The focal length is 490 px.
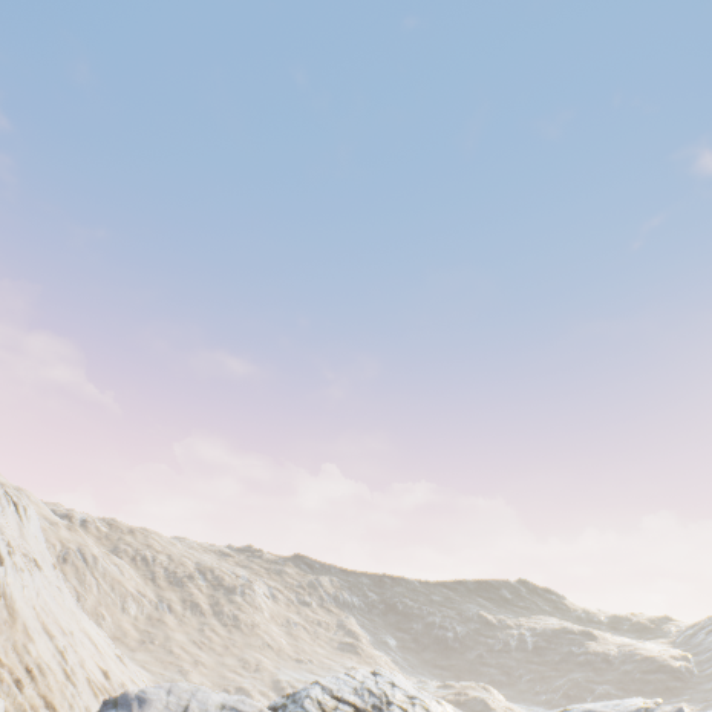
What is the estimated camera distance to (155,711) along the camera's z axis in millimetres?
17666

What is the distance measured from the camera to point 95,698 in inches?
1296

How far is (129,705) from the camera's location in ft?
57.2

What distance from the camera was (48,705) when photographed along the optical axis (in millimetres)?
28025

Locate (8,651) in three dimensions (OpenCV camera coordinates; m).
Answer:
(-21.19, 18.27, 29.47)

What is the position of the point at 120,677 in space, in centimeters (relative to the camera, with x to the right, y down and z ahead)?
(-2037, 2819, 4127)

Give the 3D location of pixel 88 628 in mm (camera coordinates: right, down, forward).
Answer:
(-25691, 26564, 46299)

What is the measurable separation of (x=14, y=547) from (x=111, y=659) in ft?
44.8

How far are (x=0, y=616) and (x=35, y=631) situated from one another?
9.10ft

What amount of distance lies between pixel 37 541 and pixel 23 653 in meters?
44.4

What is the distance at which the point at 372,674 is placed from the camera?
2881 centimetres

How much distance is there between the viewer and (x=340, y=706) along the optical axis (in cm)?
2327

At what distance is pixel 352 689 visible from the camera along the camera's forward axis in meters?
25.4

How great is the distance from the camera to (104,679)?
121 ft

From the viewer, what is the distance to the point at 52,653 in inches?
1290

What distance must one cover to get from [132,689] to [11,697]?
46.5 ft
